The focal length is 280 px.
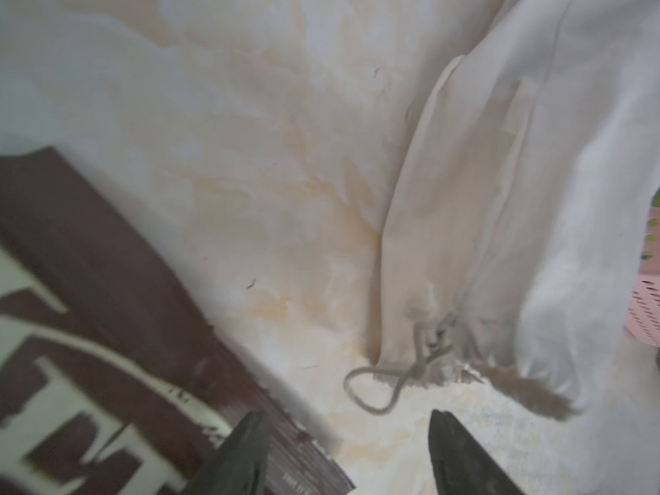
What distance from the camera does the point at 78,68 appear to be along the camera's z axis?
9.3 centimetres

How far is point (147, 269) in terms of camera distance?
0.321 feet

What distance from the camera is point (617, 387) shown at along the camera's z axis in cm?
34.6

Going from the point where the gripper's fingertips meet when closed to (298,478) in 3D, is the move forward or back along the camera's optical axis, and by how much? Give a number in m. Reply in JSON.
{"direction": "forward", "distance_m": 0.032}

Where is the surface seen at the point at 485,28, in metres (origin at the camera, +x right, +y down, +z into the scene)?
(0.106, -0.138, 0.190)

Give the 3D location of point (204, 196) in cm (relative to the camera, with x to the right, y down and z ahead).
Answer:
(-4.8, -1.8, 11.0)

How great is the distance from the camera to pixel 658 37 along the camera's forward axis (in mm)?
124

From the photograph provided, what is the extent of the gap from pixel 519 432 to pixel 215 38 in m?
0.33

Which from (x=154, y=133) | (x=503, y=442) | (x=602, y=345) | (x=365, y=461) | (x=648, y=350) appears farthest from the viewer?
(x=648, y=350)

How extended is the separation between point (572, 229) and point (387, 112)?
0.10 metres

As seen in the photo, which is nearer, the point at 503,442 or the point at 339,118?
the point at 339,118

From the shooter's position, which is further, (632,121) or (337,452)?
(337,452)

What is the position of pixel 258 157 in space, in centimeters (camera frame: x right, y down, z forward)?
(-3.0, -3.5, 12.0)

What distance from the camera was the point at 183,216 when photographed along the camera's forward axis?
10.7 centimetres

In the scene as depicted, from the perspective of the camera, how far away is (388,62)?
5.99 inches

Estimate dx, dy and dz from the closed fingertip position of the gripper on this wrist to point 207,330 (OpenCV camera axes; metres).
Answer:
(-0.051, -0.025, 0.015)

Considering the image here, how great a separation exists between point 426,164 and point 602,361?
0.12 meters

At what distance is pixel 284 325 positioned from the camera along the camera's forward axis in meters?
0.13

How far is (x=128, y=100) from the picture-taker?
0.10m

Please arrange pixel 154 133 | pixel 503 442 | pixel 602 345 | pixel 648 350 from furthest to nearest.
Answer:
pixel 648 350 → pixel 503 442 → pixel 154 133 → pixel 602 345

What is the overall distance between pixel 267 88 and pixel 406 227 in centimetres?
9.5

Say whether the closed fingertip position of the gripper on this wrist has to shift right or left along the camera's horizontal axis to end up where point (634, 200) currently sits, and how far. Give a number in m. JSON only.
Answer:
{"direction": "right", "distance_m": 0.105}

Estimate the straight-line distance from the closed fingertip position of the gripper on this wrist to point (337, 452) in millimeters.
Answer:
67

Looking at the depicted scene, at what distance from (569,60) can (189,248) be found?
183mm

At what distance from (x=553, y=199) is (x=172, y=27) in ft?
0.47

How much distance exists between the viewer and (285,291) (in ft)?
0.41

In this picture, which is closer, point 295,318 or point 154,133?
point 154,133
